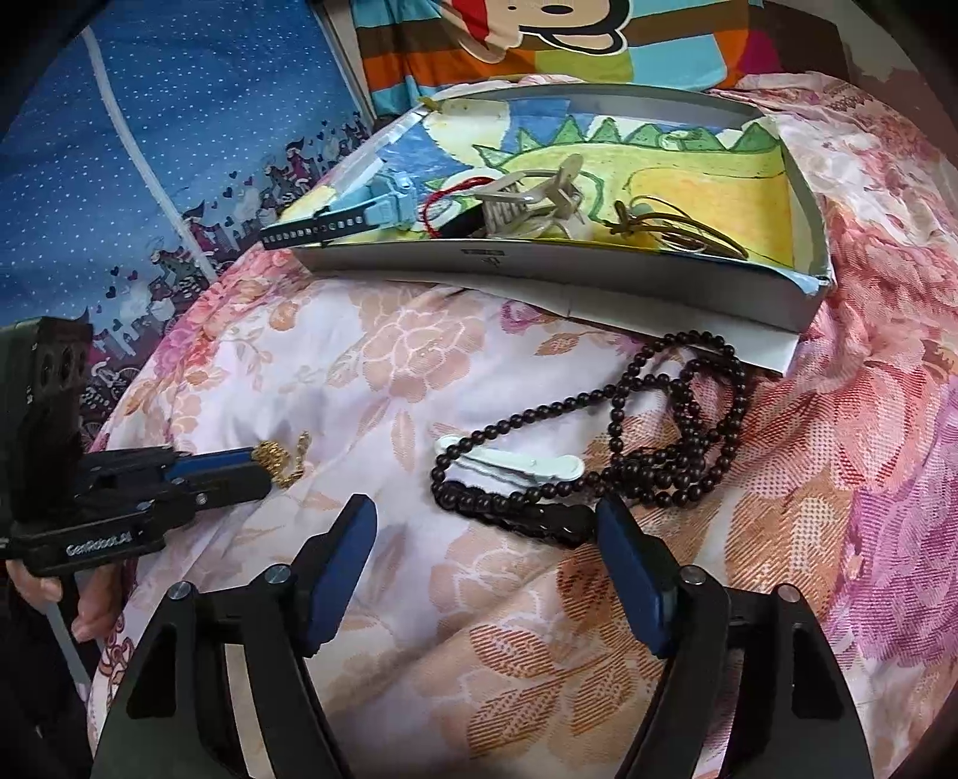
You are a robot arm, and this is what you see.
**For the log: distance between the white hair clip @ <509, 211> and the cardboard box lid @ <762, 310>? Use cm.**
It's about 13.0 cm.

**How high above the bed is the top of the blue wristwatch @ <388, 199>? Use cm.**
Its top is 6.0 cm up.

